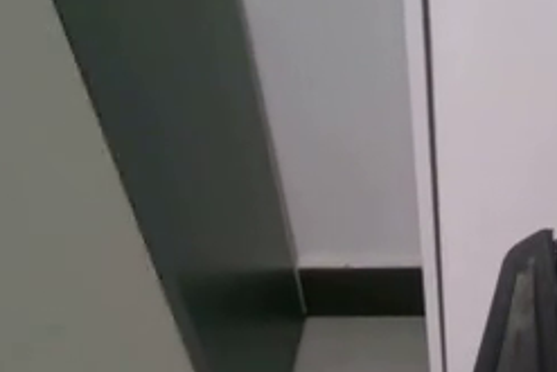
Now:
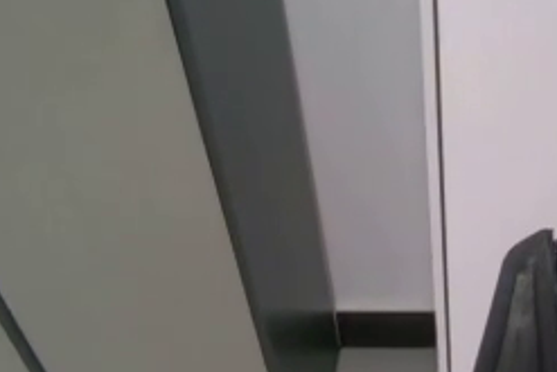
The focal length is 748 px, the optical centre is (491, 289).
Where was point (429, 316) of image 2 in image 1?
[417, 277]
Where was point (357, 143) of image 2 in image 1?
[317, 30]
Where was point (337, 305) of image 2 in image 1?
[299, 261]
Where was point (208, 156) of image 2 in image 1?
out of view
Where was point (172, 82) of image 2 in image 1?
out of view
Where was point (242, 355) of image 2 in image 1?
[140, 306]
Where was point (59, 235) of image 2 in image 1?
out of view
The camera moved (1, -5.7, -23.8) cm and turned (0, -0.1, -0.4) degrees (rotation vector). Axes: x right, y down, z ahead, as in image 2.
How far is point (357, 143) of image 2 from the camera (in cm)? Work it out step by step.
Match in image 1: (317, 30)
Lens distortion: small
Without the rotation = (317, 30) rotated by (0, 0.1, 0.4) degrees = (320, 29)
Disparity in y = 29 - 143 = -114 px
Pixels from centre = 29 - 289 = -260 px
Depth = (focal length * move down - pixels from centre * move ahead) / disparity = (748 * (-5.7) - (-260) * (-23.8)) / (-114) = (-4263.6 - 6188) / (-114) = -10451.6 / (-114) = 91.7 cm
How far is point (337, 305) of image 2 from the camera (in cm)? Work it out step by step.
Match in image 1: (299, 261)
Lens distortion: small
Without the rotation = (299, 261) rotated by (0, 0.1, 0.4) degrees = (301, 260)
Disparity in y = 260 - 305 = -45 px
Pixels from centre = 260 - 289 = -29 px
Depth = (focal length * move down - pixels from centre * move ahead) / disparity = (748 * (-5.7) - (-29) * (-23.8)) / (-45) = (-4263.6 - 690.2) / (-45) = -4953.8 / (-45) = 110.1 cm
